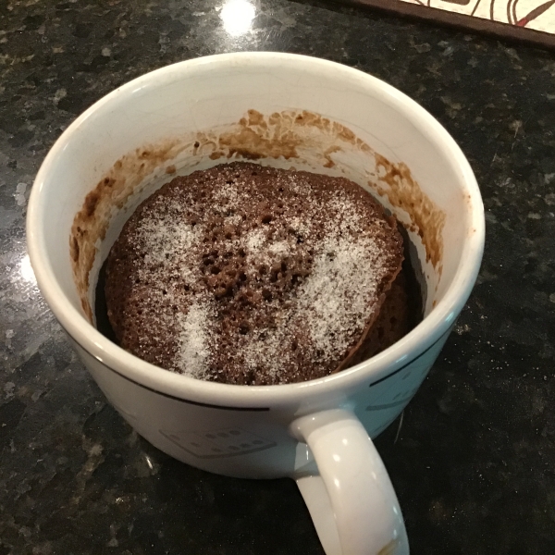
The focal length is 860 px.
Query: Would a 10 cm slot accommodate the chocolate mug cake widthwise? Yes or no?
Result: yes
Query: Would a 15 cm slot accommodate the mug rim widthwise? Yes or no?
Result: yes
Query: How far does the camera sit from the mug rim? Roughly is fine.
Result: around 17 cm
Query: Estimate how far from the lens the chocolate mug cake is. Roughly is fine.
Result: around 22 cm
